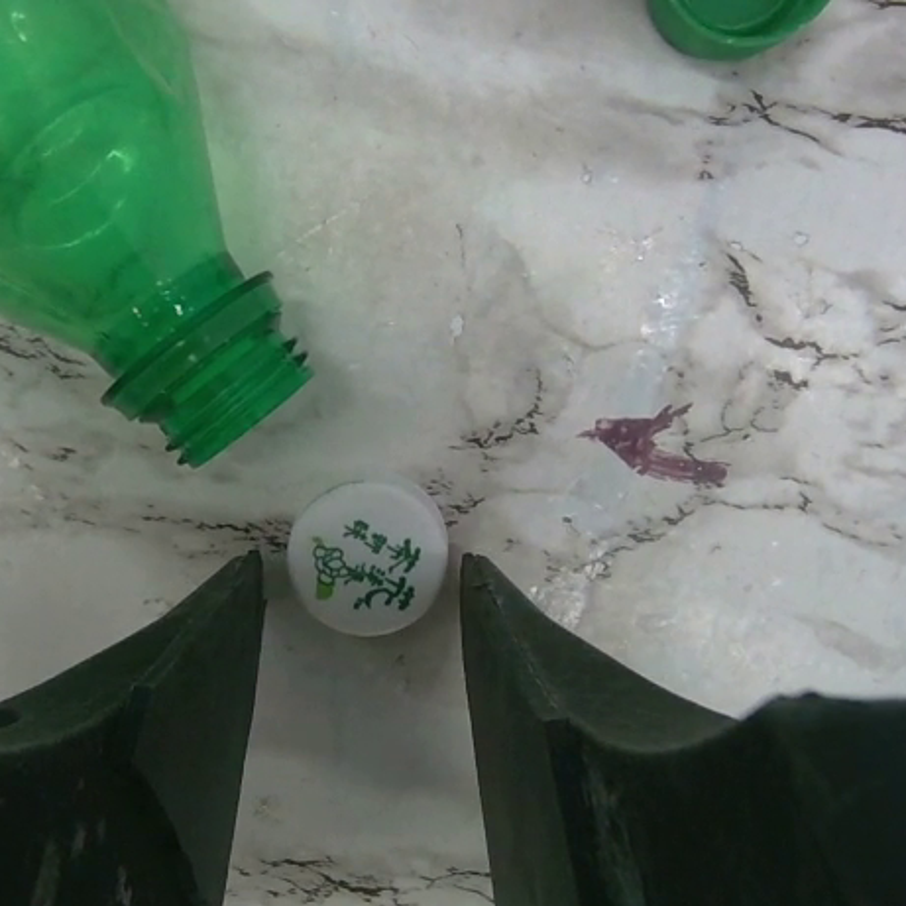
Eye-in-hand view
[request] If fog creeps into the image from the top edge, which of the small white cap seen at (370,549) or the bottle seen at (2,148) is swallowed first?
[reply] the bottle
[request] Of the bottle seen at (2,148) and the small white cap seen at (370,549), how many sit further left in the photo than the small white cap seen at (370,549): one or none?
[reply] one
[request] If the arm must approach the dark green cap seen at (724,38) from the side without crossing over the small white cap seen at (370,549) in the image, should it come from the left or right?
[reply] right
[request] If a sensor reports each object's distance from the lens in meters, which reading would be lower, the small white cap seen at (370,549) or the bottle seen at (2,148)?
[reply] the bottle
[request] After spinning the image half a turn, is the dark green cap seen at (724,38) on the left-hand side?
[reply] yes
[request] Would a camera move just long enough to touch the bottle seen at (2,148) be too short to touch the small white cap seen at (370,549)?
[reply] yes
